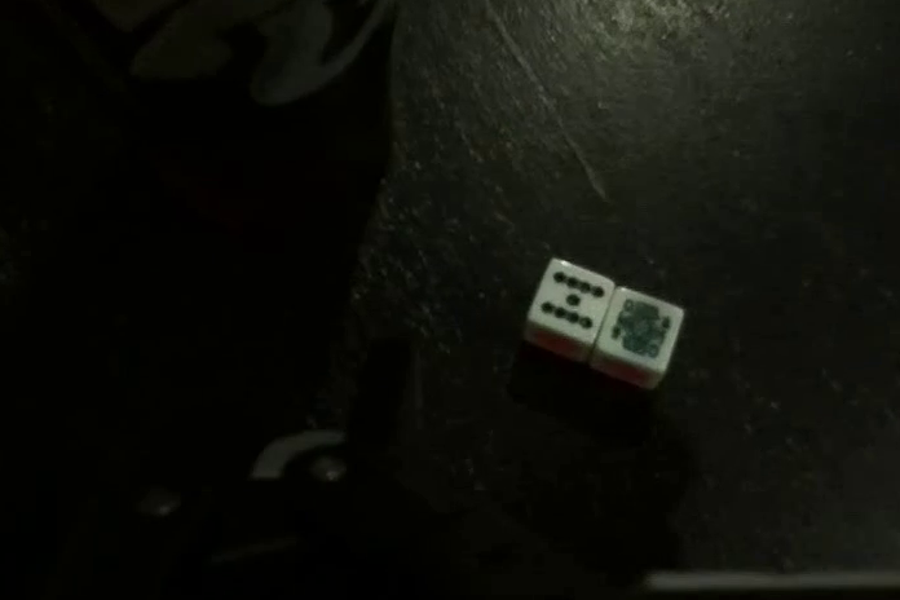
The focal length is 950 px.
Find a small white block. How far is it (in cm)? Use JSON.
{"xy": [574, 290], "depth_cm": 20.6}
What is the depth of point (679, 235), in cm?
22.8
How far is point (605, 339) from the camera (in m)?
0.20
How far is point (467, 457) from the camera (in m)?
0.21
